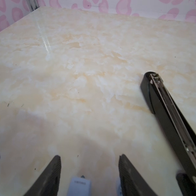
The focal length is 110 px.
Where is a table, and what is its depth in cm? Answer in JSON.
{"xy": [86, 68], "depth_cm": 24.0}
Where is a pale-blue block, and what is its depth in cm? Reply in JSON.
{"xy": [80, 184], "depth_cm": 10.9}
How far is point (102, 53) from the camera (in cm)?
26.7
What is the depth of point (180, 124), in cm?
13.5
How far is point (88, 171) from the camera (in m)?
0.135
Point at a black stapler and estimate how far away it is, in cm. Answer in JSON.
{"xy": [170, 118], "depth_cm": 14.0}
